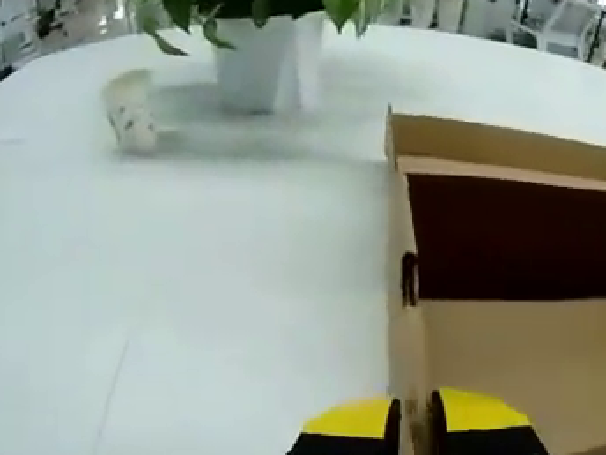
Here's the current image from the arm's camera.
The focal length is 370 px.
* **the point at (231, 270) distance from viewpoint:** 27.3 cm.
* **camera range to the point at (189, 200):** 34.0 cm.
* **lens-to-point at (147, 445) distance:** 18.1 cm.
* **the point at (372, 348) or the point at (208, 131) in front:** The point at (372, 348).
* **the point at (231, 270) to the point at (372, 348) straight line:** 11.8 cm.
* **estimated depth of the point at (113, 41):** 99.1 cm.
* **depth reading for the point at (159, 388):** 20.8 cm.
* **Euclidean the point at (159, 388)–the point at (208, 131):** 31.1 cm.
